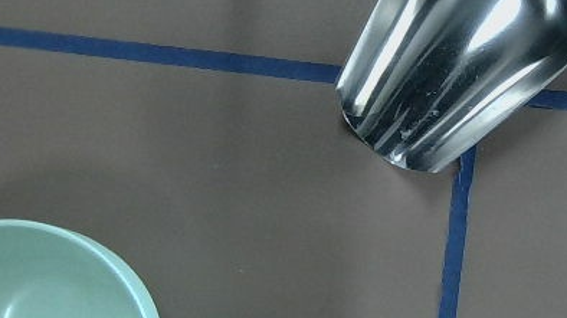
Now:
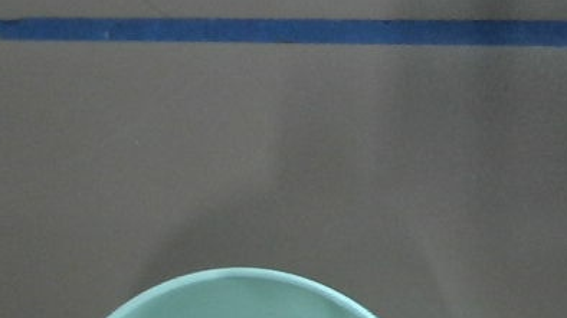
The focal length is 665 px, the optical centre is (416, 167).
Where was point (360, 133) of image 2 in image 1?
[136, 126]
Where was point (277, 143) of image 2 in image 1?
[74, 128]
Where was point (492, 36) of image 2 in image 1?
[237, 65]
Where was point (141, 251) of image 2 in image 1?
out of view
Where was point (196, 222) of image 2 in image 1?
[9, 182]
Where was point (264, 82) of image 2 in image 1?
[67, 82]
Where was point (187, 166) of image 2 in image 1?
[5, 139]
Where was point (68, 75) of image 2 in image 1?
out of view
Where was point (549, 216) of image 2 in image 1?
[265, 197]
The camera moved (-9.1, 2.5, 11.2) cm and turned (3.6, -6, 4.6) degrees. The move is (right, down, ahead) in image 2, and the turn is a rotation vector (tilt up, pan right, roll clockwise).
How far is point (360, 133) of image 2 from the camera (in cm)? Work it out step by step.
Match in image 1: (136, 126)
Lens distortion: small
Corrected for the turn = (136, 126) rotated by (-3.6, 6, -4.6) degrees = (214, 188)
Disparity in x = 214 - 360 = -146 px
Pixels from centre = 214 - 416 = -202 px
Depth = (focal length * move right - pixels from centre * move ahead) / disparity = (665 * (-9.1) - (-202) * 11.2) / (-146) = (-6051.5 - (-2262.4)) / (-146) = -3789.1 / (-146) = 26.0 cm
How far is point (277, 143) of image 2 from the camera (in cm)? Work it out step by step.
Match in image 1: (74, 128)
Lens distortion: small
Corrected for the turn = (74, 128) rotated by (-3.6, 6, -4.6) degrees = (158, 194)
Disparity in x = 158 - 277 = -119 px
Pixels from centre = 158 - 416 = -258 px
Depth = (focal length * move right - pixels from centre * move ahead) / disparity = (665 * (-9.1) - (-258) * 11.2) / (-119) = (-6051.5 - (-2889.6)) / (-119) = -3161.9 / (-119) = 26.6 cm
